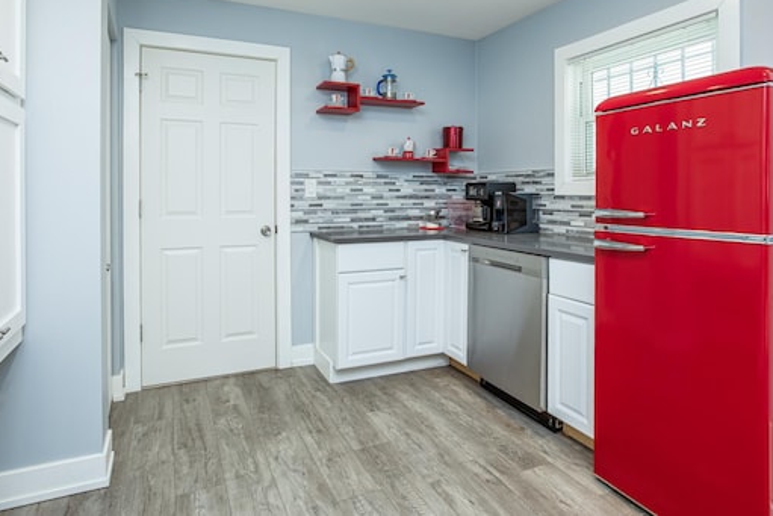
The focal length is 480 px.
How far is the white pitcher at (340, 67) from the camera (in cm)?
328.1
